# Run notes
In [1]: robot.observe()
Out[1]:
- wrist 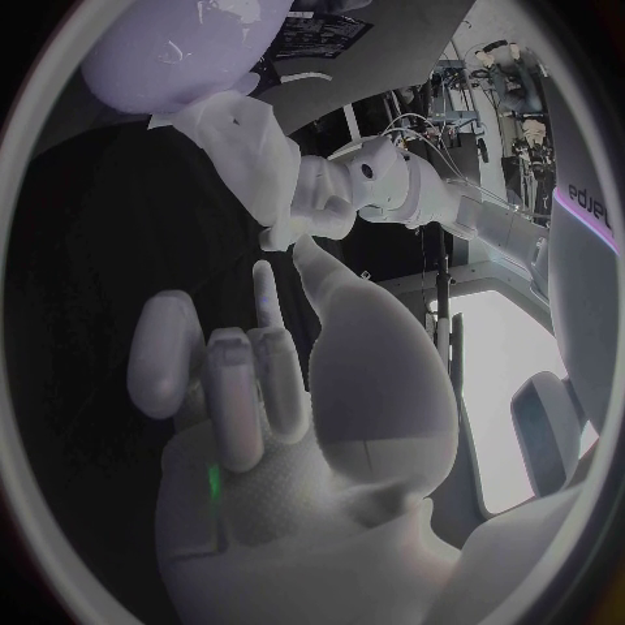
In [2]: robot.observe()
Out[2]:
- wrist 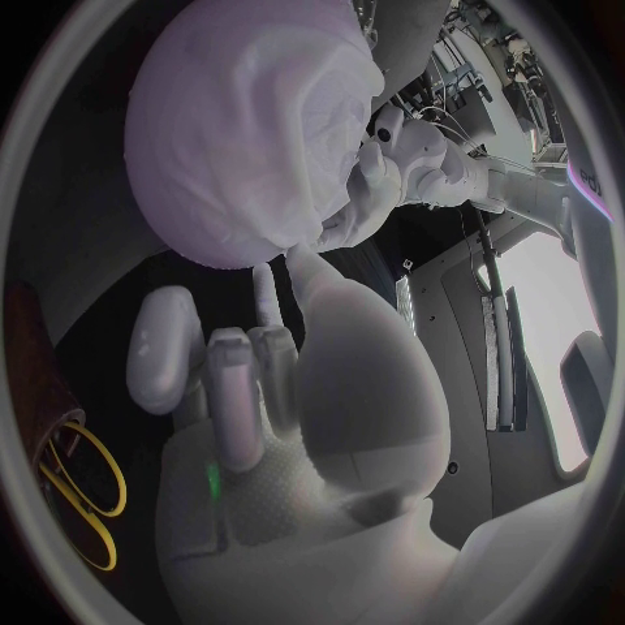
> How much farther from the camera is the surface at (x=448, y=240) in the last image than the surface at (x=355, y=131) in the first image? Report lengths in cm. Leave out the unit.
109.2
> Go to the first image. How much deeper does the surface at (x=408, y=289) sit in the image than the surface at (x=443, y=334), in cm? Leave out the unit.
206.0
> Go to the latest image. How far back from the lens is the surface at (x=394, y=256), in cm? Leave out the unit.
274.0
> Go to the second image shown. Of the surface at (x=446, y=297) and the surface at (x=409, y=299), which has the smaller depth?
surface at (x=446, y=297)
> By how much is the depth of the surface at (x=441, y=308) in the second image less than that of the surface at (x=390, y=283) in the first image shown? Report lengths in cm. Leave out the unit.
96.3
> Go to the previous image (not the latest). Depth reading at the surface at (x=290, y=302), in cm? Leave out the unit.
114.9
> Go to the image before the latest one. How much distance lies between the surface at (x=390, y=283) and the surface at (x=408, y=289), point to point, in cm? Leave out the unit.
38.8
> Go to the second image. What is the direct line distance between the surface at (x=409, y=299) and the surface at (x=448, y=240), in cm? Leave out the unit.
106.4
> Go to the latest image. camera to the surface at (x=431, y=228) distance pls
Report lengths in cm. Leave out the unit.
226.5
